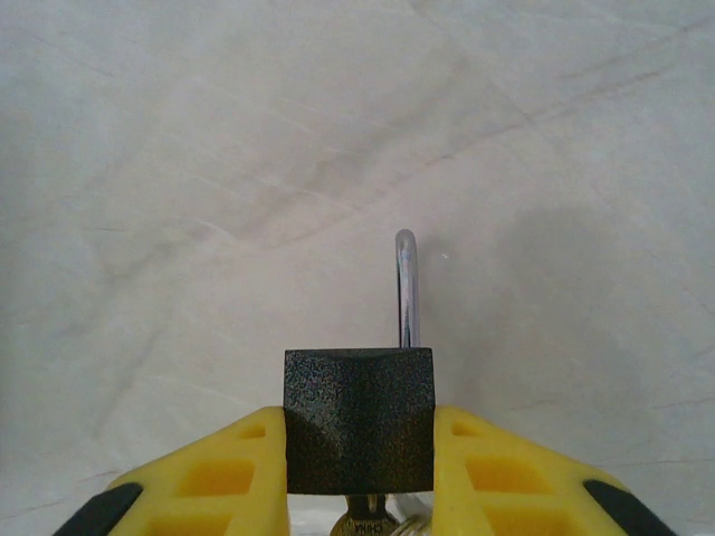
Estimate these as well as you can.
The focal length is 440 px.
Input: From the camera's viewpoint, is the pale marbled tabletop located at (168, 156) closer in than the silvery steel shackle located at (407, 285)? True or false?
Output: false
Input: From the camera's viewpoint, is the spot at (465, 164) closer in than the spot at (276, 418)? True or false?
Output: false
Input: From the camera's viewpoint, is the spot at (241, 488) closer in than the spot at (106, 452)? True or false?
Output: true
Input: From the camera's viewpoint, is the spot at (641, 480) closer in than the spot at (245, 206)? True or false?
Output: true
